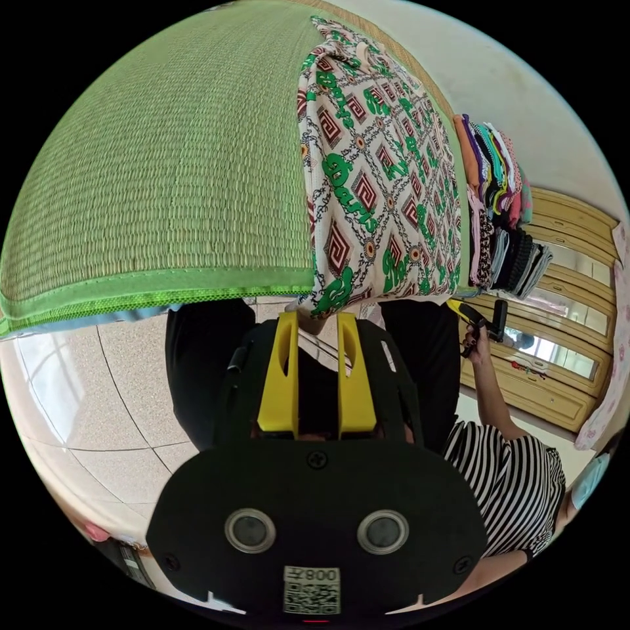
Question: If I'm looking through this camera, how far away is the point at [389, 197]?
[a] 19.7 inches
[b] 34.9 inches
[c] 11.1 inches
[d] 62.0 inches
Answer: c

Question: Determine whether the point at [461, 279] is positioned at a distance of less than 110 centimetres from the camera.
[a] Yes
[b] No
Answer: a

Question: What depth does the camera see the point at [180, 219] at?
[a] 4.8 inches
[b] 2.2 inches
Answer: a

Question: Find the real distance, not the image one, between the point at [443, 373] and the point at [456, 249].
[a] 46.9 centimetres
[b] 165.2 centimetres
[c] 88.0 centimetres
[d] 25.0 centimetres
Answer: a

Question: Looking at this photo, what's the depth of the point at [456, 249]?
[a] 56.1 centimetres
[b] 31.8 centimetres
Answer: a

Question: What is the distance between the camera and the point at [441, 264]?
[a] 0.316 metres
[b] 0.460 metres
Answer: b

